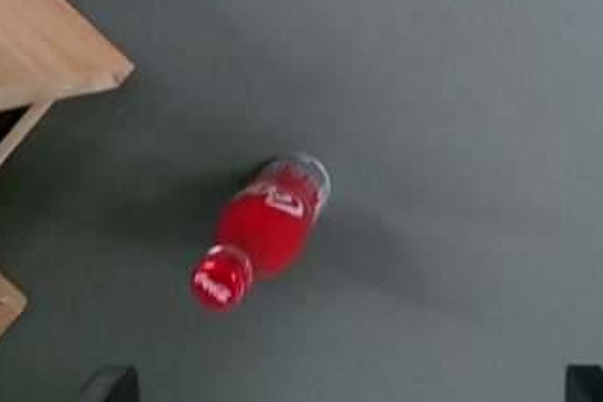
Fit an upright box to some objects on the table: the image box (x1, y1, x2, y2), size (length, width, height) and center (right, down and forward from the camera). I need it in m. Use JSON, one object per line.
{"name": "red plastic bottle", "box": [192, 154, 331, 310], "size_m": [0.046, 0.041, 0.192], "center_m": [-0.016, 0.006, 0.467]}

